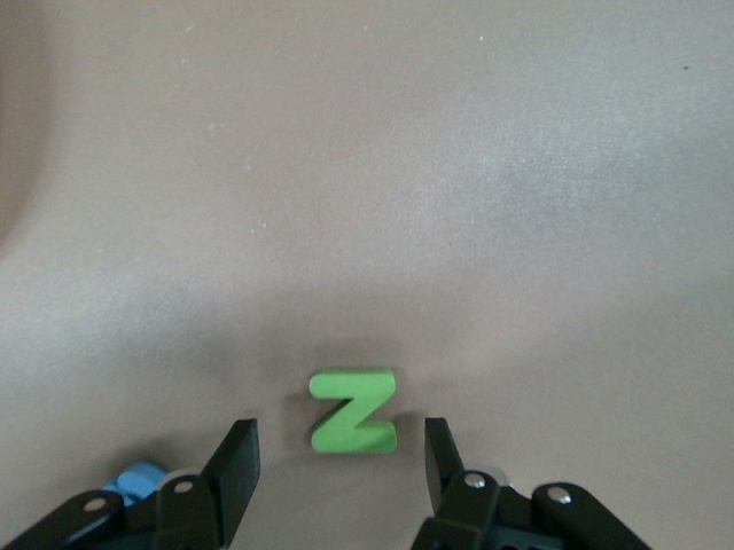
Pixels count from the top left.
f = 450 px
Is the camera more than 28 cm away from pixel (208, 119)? No.
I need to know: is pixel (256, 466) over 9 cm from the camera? Yes.
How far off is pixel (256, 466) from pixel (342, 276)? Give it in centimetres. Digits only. 7.3
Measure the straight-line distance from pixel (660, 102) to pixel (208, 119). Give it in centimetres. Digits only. 16.8
